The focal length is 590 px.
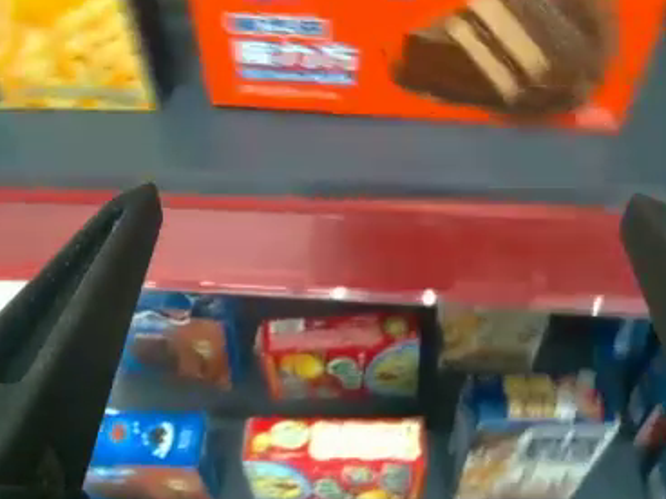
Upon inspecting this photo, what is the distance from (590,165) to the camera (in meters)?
0.219

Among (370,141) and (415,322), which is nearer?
(370,141)

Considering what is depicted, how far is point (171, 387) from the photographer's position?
1.848 ft

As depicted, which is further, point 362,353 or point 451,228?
point 362,353

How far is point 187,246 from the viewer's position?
22.1cm

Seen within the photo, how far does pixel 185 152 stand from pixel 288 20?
0.208ft

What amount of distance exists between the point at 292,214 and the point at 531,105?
0.336 feet

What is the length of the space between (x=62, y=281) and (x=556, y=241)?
0.166 meters

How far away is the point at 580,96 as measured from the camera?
0.224m

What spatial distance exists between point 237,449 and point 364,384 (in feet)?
0.409

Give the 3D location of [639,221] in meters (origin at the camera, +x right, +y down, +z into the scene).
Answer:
(0.061, -0.006, 0.116)

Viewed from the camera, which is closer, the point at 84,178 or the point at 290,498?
the point at 84,178

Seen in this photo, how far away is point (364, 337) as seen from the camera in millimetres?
512

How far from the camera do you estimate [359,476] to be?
459mm

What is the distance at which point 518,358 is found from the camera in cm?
56.2

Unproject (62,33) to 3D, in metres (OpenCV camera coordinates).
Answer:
(-0.103, -0.082, 0.226)

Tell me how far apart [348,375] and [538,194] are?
34.8 cm

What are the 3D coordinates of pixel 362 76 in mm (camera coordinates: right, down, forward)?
(12, -67, 230)

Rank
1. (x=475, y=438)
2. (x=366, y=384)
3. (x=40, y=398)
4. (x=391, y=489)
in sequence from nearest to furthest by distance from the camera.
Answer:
(x=40, y=398) → (x=475, y=438) → (x=391, y=489) → (x=366, y=384)

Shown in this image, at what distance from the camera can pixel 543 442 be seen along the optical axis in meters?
0.411

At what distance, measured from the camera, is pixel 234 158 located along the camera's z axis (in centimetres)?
22.8

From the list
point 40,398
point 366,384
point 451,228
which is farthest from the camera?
point 366,384

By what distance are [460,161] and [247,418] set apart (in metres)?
0.395
